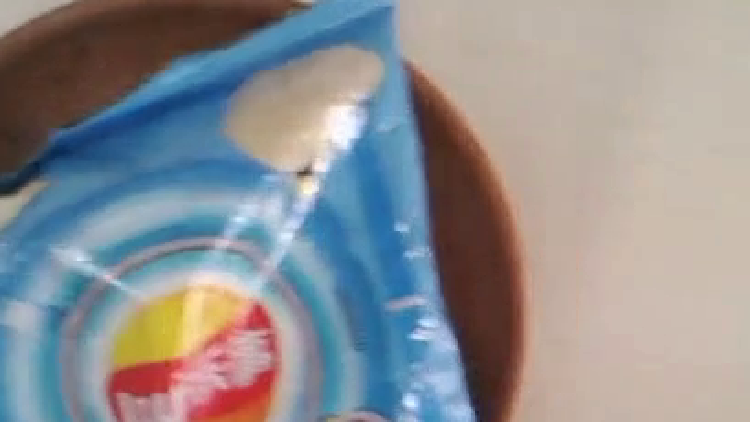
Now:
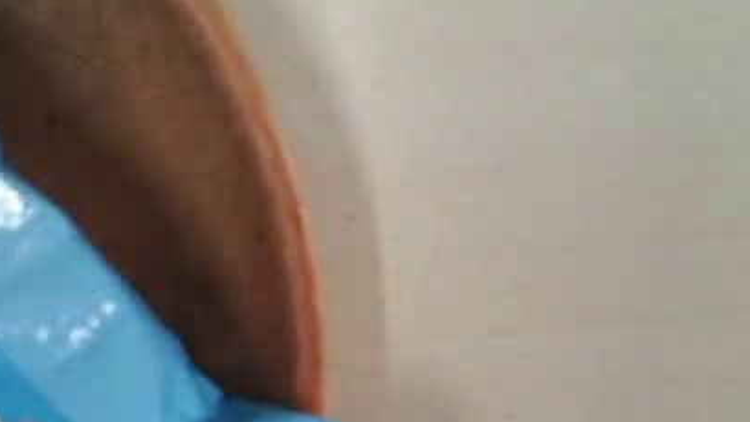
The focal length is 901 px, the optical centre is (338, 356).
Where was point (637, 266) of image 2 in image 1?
[579, 391]
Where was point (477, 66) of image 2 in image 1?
[537, 286]
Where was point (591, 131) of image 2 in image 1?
[576, 327]
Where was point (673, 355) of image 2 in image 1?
out of view
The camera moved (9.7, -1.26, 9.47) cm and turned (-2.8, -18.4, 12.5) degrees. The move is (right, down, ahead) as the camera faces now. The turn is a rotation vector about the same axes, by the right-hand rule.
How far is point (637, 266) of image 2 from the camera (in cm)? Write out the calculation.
Same point in image 1: (579, 391)
Lens distortion: small
With the camera's turn undone = (579, 391) rotated by (2.8, 18.4, -12.5) degrees = (927, 253)
Parallax in x = 927 − 637 = 290 px
Pixels from centre = 927 − 338 = 589 px
Depth = (focal length × move right − pixels from centre × move ahead) ÷ parallax = (901 × 9.7 − 589 × 9.47) ÷ 290 = (8739.7 − 5577.83) ÷ 290 = 3161.87 ÷ 290 = 10.9 cm
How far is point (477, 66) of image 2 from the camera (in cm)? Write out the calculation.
Same point in image 1: (537, 286)
Lens distortion: small
With the camera's turn undone = (537, 286) rotated by (2.8, 18.4, -12.5) degrees = (847, 147)
Parallax in x = 847 − 477 = 370 px
Pixels from centre = 847 − 338 = 509 px
Depth = (focal length × move right − pixels from centre × move ahead) ÷ parallax = (901 × 9.7 − 509 × 9.47) ÷ 370 = (8739.7 − 4820.23) ÷ 370 = 3919.47 ÷ 370 = 10.6 cm
